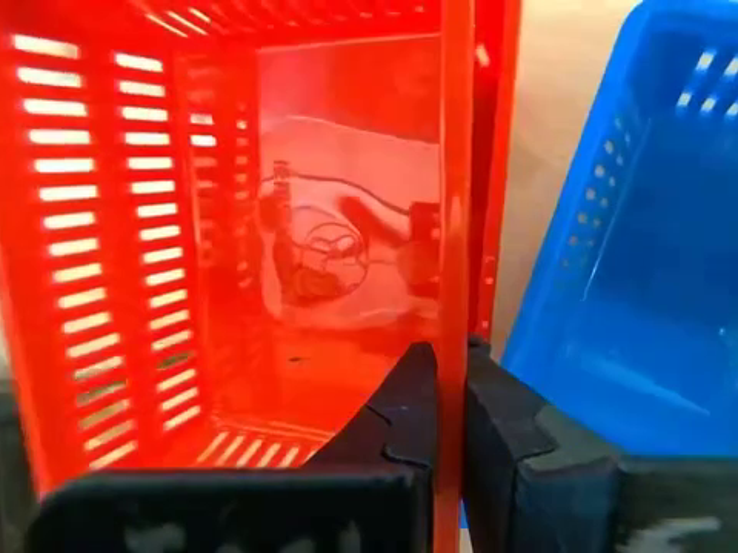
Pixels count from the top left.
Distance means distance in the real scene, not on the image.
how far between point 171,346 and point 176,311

Approximately 1.3 cm.

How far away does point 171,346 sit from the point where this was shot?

Approximately 18.5 cm.

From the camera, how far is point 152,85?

Approximately 17.4 cm.

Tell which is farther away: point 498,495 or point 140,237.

Point 140,237.

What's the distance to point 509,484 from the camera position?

Approximately 6.2 cm.

